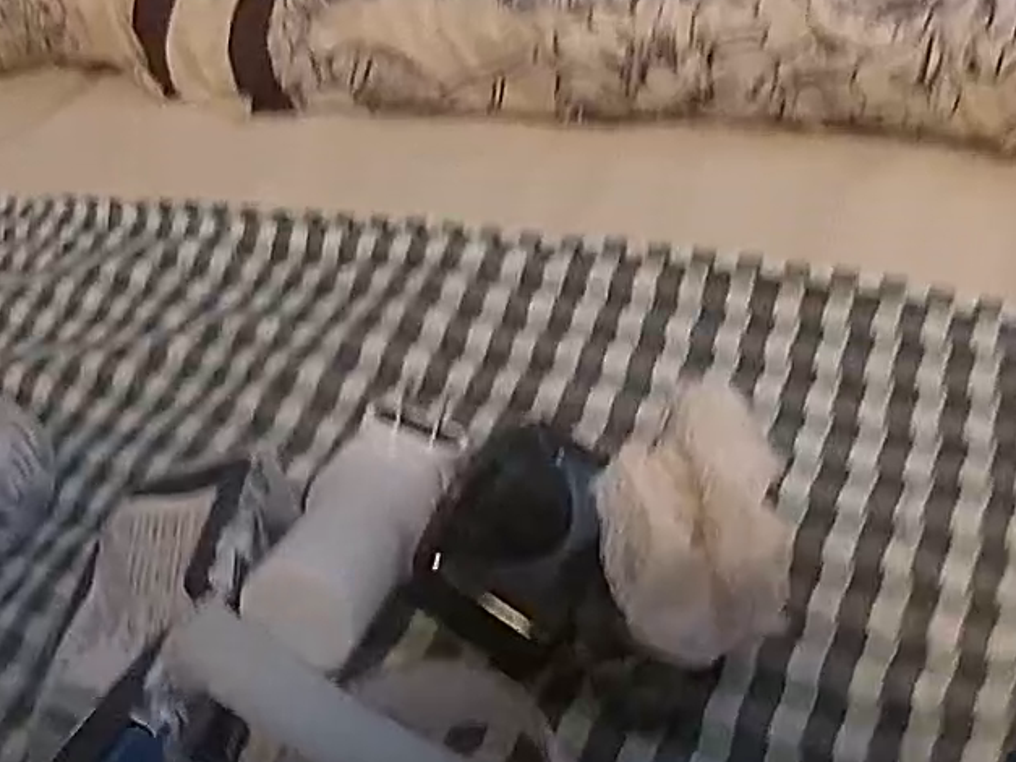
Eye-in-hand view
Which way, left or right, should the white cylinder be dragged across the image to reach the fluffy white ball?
right

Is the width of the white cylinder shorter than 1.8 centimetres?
no

